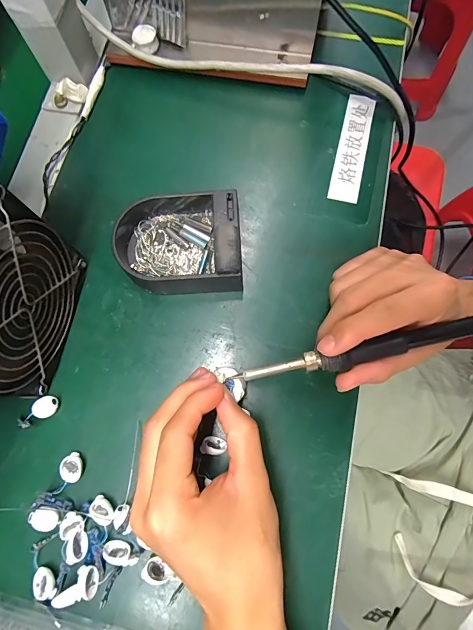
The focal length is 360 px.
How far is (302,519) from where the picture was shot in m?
0.252

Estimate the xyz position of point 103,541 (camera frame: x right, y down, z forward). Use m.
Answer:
(-0.092, 0.156, 0.247)

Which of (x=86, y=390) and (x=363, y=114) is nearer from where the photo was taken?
(x=86, y=390)

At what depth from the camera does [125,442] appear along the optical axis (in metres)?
0.270

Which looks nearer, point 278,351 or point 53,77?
point 278,351

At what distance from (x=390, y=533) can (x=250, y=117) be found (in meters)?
0.460

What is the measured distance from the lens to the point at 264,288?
0.298m

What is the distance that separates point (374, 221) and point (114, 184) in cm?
23.5

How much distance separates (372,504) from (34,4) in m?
0.569

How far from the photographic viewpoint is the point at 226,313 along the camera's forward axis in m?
0.293

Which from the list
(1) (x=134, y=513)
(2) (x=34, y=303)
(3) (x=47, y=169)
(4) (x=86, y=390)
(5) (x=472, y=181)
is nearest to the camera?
(1) (x=134, y=513)

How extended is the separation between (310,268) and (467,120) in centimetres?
125.6

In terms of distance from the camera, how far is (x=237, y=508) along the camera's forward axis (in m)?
0.200

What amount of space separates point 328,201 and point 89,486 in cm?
29.9

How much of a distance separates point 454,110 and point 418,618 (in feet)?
4.428

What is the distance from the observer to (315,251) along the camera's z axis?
306mm

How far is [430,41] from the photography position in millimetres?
1204

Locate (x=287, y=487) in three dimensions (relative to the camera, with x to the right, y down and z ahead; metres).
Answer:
(0.036, 0.123, 0.260)

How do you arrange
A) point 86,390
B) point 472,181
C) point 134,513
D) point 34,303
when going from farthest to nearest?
1. point 472,181
2. point 86,390
3. point 34,303
4. point 134,513

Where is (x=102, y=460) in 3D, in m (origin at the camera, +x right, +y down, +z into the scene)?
(-0.101, 0.109, 0.269)

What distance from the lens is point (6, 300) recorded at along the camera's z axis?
0.707ft

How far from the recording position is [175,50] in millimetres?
345
